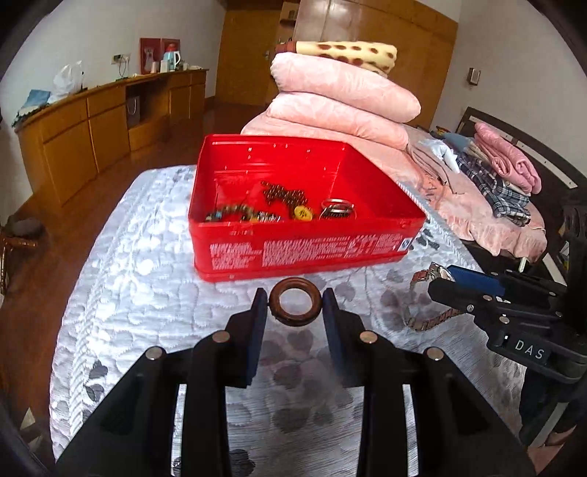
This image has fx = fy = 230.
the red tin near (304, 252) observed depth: 20.4 centimeters
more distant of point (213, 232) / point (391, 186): point (391, 186)
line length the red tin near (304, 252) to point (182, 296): 11.9 centimeters
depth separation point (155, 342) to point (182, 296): 3.9 centimeters
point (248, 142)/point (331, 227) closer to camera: point (331, 227)
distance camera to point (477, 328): 20.0 centimeters
